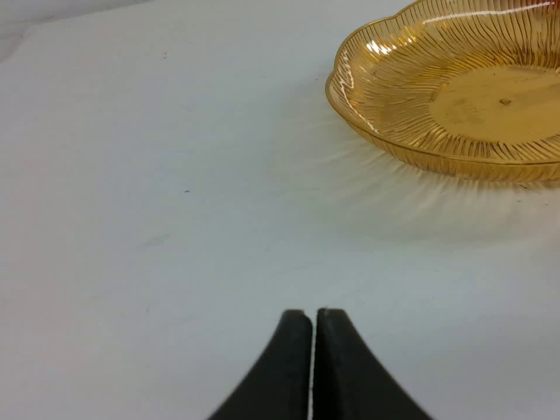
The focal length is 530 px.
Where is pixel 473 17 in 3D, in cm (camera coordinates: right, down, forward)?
(15.7, -15.6, 42.5)

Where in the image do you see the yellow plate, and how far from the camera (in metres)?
(381,140), 0.311 metres

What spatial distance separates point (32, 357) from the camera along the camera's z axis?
29.3 cm

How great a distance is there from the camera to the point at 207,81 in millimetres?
506

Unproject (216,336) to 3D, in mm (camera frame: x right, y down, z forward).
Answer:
(-33, 67, 280)

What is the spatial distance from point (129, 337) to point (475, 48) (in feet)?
1.119

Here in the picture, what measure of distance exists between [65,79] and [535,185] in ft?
1.538

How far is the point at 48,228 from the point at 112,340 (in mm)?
126

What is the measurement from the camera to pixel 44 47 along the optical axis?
0.639 meters

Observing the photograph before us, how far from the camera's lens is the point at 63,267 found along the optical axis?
345 mm

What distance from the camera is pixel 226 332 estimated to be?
28.1 cm

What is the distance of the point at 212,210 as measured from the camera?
360mm

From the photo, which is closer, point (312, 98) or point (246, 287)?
point (246, 287)

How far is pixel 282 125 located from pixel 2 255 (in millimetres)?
221

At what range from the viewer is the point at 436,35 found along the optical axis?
427mm

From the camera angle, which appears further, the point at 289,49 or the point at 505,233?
the point at 289,49

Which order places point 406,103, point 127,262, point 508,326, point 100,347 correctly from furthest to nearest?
point 406,103
point 127,262
point 100,347
point 508,326

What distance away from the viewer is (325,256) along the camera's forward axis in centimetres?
30.8
